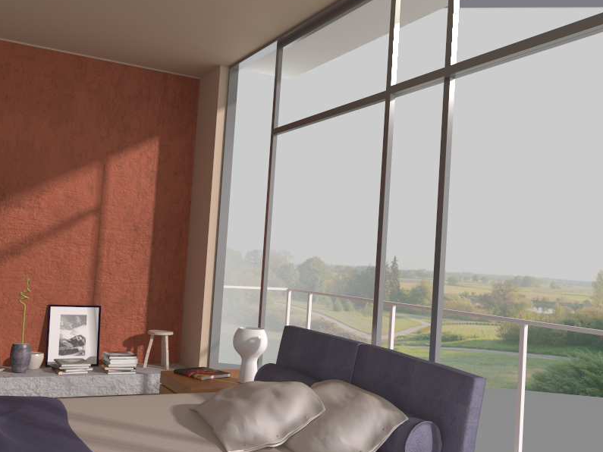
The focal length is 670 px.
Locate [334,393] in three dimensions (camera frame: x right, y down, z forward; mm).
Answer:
(144, 742, 2960)

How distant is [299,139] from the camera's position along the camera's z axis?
2370cm

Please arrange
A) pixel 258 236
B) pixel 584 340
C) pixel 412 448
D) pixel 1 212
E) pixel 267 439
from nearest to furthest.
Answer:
1. pixel 412 448
2. pixel 267 439
3. pixel 1 212
4. pixel 584 340
5. pixel 258 236

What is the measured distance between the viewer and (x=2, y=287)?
603 cm

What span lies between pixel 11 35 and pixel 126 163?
147 centimetres

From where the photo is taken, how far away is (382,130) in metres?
23.1

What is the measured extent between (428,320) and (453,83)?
19.5 metres

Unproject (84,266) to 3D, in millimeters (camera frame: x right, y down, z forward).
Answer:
(-2022, 379, 6347)

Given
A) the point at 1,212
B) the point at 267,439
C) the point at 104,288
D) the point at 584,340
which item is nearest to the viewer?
the point at 267,439

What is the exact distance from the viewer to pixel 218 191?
636 cm

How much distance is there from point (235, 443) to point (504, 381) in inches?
812

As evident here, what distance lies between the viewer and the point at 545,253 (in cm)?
2173

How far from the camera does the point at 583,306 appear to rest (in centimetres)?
2137

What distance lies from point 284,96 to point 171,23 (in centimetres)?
1879

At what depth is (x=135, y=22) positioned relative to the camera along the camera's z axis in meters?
5.39

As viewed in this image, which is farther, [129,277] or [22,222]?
[129,277]

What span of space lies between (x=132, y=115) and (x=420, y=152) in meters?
17.2

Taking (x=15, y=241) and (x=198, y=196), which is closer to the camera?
(x=15, y=241)

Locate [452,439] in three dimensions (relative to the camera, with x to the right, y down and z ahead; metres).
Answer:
(0.59, 0.83, 2.60)

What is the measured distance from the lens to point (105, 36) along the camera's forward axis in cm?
579

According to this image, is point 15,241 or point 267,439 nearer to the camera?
point 267,439

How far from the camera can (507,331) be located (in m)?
21.8

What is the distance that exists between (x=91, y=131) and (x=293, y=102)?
58.6 feet
